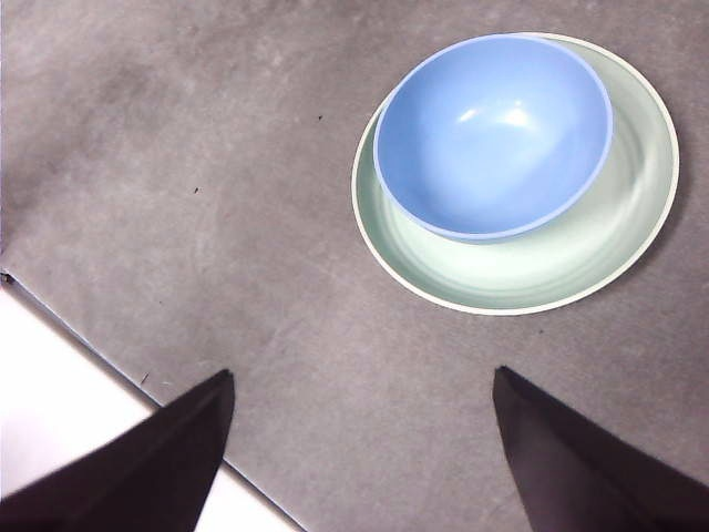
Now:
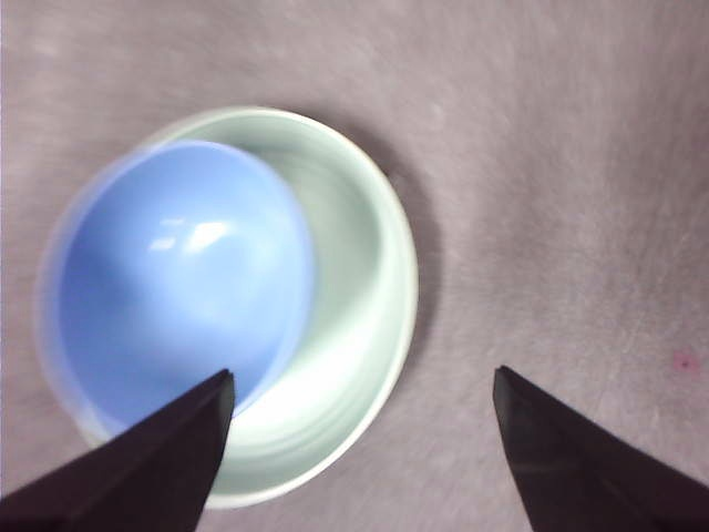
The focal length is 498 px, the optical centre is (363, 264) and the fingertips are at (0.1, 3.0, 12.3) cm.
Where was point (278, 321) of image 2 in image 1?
[538, 203]
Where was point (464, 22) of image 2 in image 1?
out of view
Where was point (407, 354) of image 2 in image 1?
[635, 262]
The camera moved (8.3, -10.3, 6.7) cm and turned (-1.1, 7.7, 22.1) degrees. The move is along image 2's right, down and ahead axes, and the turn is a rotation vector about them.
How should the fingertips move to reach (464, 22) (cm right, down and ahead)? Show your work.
Same point in image 1: out of view, so can't triangulate
Estimated depth ≈ 27.4 cm
Right of the camera = (x - centre x) · depth / focal length = (464 - 363) · 27.4 / 498 = 5.6 cm
Down from the camera = (y - centre y) · depth / focal length = (22 - 264) · 27.4 / 498 = -13.3 cm
From the fingertips = (right, down, depth) - fingertips = (5.6, -13.3, 27.4) - (0.1, 3.0, 12.3) = (5.5, -16.3, 15.1) cm
Between the fingers? no
